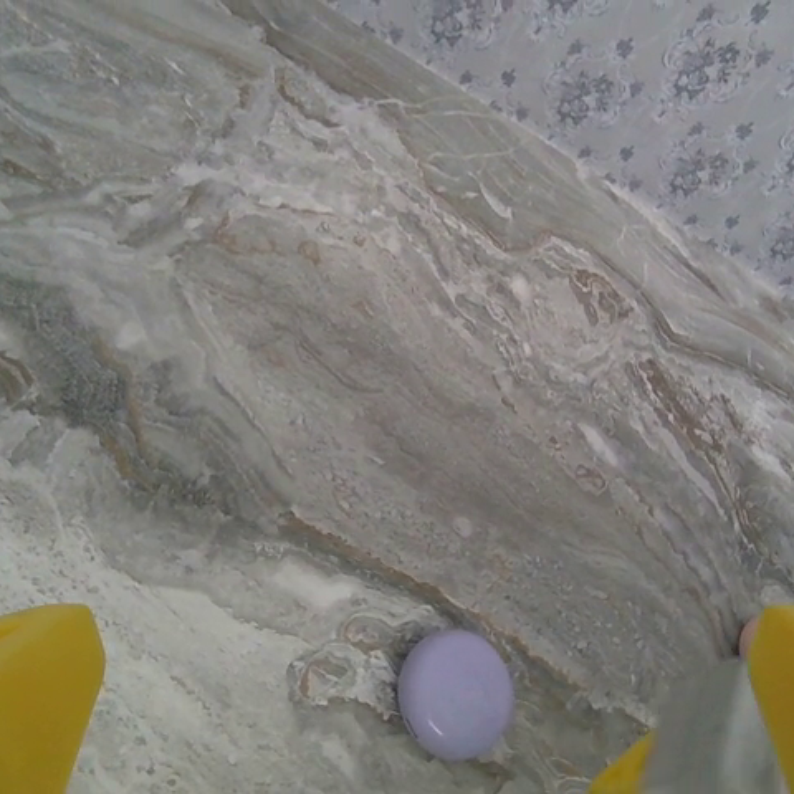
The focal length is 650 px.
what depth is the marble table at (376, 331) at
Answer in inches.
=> 13.8 in.
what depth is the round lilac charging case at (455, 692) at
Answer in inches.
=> 10.2 in.
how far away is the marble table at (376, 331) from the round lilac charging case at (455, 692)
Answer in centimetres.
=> 18.3 cm.
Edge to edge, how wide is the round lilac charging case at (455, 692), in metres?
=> 0.050 m.
